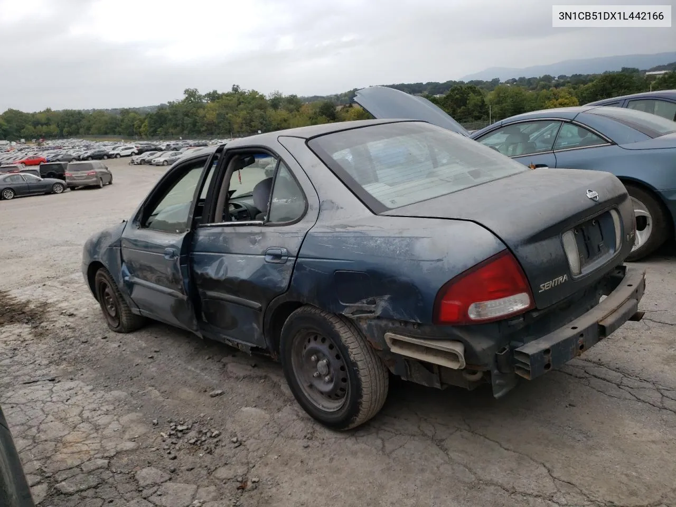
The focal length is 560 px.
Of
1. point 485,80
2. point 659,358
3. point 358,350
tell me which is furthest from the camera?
point 485,80

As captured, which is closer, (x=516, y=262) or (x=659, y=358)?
(x=516, y=262)

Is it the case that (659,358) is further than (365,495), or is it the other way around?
(659,358)

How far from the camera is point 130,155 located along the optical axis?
251 feet

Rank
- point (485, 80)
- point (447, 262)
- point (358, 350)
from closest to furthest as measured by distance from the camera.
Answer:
point (447, 262) < point (358, 350) < point (485, 80)

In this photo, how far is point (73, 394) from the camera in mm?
3988

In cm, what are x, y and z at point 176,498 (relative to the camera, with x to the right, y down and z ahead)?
(-78, 119, 270)

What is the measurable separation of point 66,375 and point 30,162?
57.0m

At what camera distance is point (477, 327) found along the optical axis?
239 cm

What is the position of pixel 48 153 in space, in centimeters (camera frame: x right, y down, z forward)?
(-4079, -1409, 7831)

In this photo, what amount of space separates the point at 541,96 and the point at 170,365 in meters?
37.6

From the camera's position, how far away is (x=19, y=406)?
12.7ft

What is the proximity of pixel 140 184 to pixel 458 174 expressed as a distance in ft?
99.0

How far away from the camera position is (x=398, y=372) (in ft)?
8.91

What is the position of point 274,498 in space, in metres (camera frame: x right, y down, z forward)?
(-0.30, 1.15, 2.61)

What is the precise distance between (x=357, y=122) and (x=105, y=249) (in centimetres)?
264

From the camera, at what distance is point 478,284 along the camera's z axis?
92.1 inches

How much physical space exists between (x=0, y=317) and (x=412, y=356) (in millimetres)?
5417

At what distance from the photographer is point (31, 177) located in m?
26.9

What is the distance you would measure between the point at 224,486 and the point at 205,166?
2.11m

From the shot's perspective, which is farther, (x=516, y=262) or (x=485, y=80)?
(x=485, y=80)

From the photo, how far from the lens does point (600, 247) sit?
2.88 m

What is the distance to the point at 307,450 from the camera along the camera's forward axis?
2.97 m
